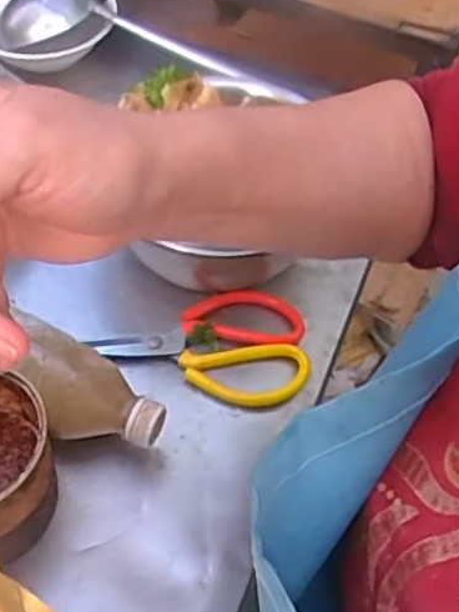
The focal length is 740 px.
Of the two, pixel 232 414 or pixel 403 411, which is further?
pixel 232 414

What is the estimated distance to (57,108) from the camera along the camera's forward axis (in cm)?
23.7

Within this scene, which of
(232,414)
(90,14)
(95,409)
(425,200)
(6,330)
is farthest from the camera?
(90,14)

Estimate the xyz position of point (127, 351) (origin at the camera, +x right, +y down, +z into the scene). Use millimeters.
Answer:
(-80, 36, 581)

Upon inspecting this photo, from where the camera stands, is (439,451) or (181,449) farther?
(181,449)

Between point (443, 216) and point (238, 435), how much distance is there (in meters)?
0.258

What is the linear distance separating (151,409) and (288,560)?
23.3 cm

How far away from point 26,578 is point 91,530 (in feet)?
0.166

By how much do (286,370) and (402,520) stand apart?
0.315 metres

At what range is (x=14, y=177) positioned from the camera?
0.224 m

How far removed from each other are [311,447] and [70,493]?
29.1cm

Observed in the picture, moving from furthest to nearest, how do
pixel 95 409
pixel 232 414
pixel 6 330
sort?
pixel 232 414, pixel 95 409, pixel 6 330

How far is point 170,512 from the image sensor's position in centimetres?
51.7

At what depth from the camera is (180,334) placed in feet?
1.957

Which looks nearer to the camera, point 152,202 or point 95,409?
point 152,202

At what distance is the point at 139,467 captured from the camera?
535 mm

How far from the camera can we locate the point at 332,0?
2.607ft

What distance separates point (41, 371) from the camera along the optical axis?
50.2 cm

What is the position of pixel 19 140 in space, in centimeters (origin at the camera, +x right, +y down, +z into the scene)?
(-6.4, -5.1, 22.2)

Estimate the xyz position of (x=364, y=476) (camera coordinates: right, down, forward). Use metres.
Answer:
(0.051, 0.064, 0.285)

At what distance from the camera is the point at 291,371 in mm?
590

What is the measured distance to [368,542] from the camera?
0.290m

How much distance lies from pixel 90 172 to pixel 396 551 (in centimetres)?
17.3
